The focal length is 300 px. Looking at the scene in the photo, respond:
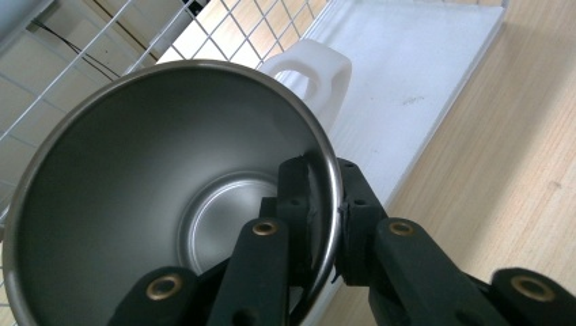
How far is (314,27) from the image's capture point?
0.932 feet

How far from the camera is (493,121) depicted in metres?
0.193

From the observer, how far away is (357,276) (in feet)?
0.262

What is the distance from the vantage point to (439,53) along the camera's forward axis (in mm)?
215

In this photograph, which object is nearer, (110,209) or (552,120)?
(110,209)

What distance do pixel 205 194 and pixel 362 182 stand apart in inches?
4.16

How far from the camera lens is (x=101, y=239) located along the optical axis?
124 mm

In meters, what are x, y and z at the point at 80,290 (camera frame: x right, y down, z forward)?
(-0.074, 0.045, 0.104)

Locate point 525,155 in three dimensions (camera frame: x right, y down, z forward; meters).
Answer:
(0.144, -0.005, 0.177)

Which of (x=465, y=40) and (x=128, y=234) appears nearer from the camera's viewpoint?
(x=128, y=234)

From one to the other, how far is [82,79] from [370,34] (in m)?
1.478

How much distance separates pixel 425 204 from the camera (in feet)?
0.614

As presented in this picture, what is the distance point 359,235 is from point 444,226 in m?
0.126

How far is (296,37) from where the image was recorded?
295 mm

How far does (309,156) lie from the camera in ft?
0.341

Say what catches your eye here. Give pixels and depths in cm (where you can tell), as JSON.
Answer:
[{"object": "steel mug", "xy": [163, 197], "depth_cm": 15.8}, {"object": "white handle", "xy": [309, 75]}]

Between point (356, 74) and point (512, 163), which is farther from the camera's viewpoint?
point (356, 74)

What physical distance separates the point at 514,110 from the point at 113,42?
61.74 inches
